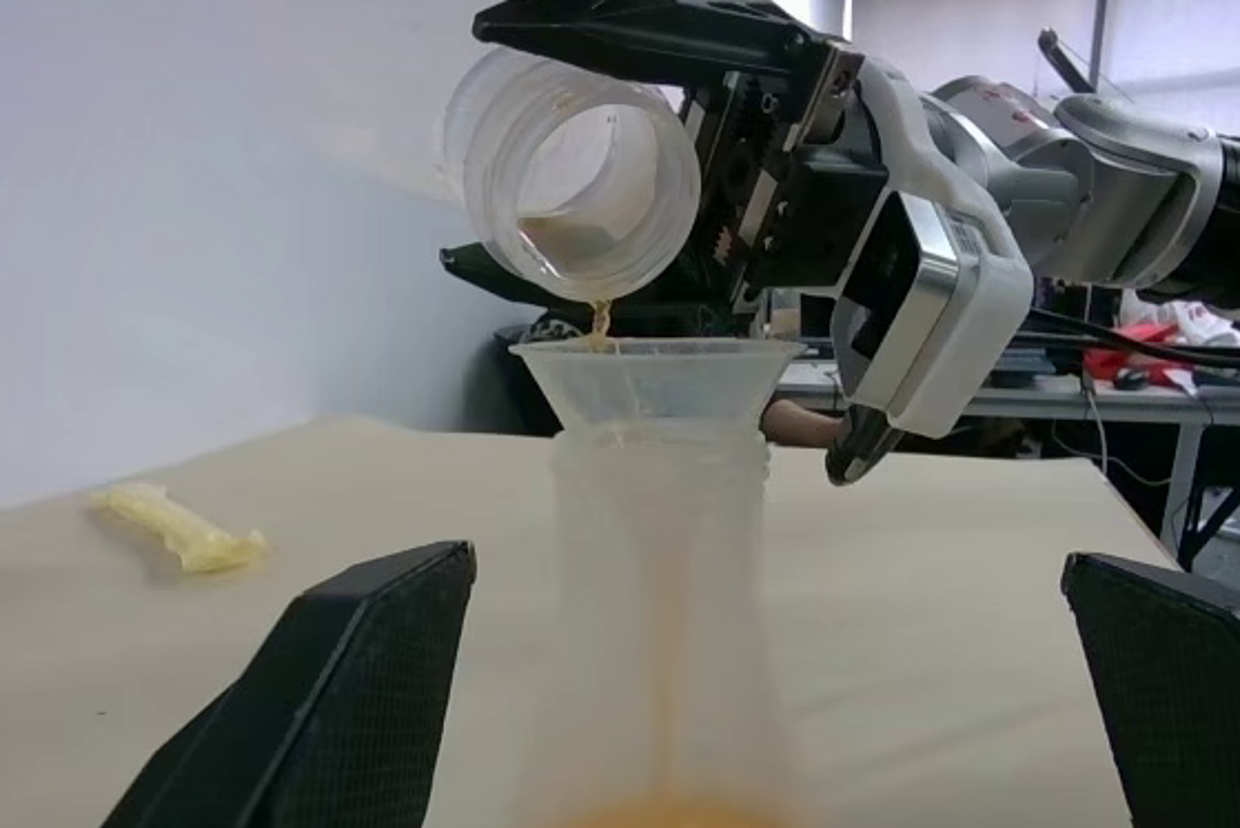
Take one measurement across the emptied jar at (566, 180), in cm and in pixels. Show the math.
Physical size ≈ 4.6 cm
Opposite edges: (539, 283), (595, 73)
Size in pixels = √((595 − 539)² + (283 − 73)²) = 217 px
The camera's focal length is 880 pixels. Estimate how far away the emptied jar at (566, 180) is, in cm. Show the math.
Distance from the camera = focal length × physical size / size in pixels = 880 × 4.6 / 217 = 18.7 cm
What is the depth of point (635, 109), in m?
0.19
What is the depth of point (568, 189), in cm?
20.5
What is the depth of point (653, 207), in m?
0.20
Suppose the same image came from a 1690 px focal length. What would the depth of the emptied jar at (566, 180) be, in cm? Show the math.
Distance from the camera = focal length × physical size / size in pixels = 1690 × 4.6 / 217 = 35.8 cm
